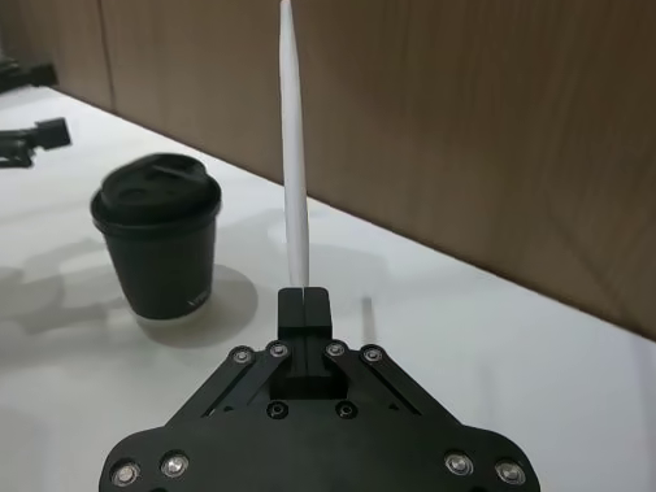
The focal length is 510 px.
<question>Can you tell how far the cup is from the camera?
A) 12.5 inches
B) 129.3 inches
C) 27.3 inches
D) 59.4 inches</question>
<answer>A</answer>
<question>The cup less wide than 4.2 inches?
A) No
B) Yes</question>
<answer>B</answer>
<question>What's the span of the cup along its longest direction?
A) 4.5 inches
B) 7.1 inches
C) 2.8 inches</question>
<answer>A</answer>
